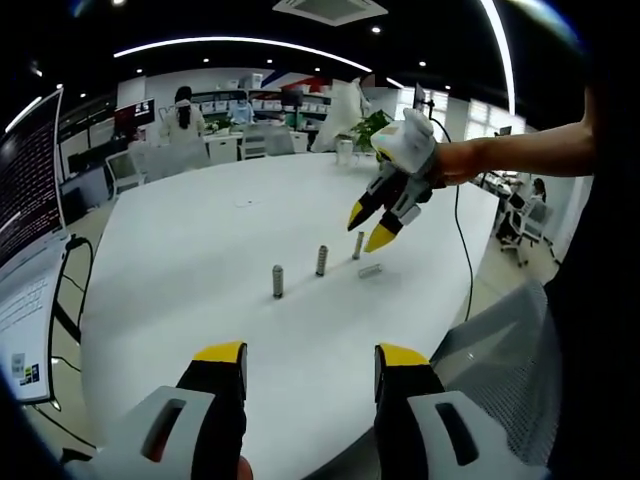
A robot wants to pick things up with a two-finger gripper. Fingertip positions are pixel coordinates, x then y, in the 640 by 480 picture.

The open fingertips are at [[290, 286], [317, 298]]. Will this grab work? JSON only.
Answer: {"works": false, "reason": "misses"}

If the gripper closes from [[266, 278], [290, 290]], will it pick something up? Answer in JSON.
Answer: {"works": true}

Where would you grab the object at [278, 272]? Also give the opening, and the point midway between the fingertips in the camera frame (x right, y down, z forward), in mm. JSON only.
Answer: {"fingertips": [[265, 284], [290, 283]], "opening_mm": 37, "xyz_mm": [-54, 50, 306]}

